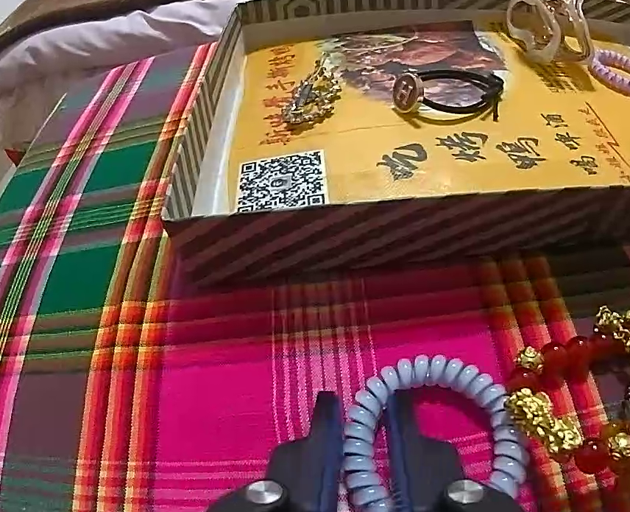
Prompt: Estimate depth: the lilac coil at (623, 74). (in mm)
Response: 241 mm.

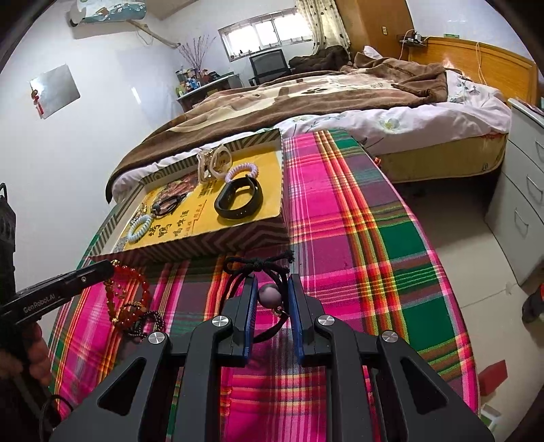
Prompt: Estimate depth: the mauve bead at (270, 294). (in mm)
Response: 110 mm.

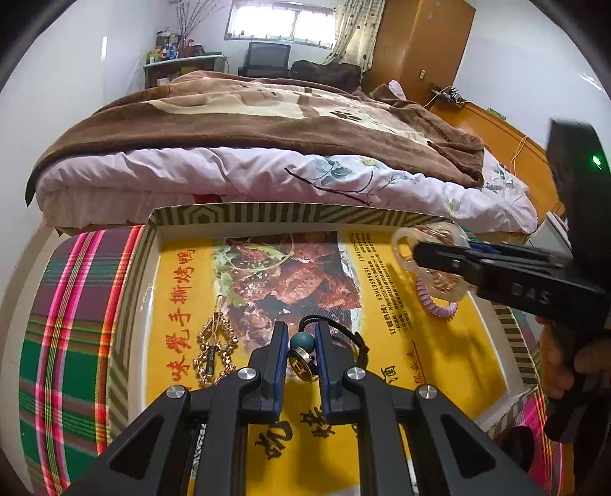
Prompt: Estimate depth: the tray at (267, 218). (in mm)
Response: 202 mm.

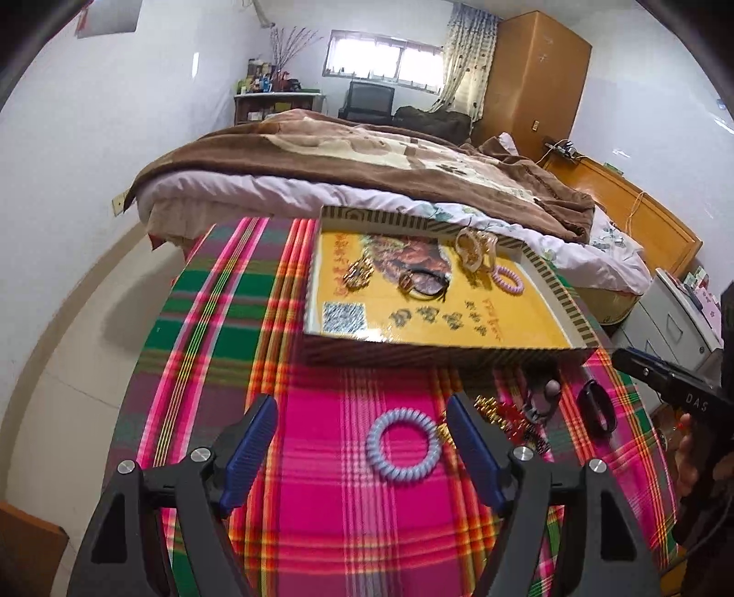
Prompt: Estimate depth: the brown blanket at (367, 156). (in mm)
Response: 879 mm.

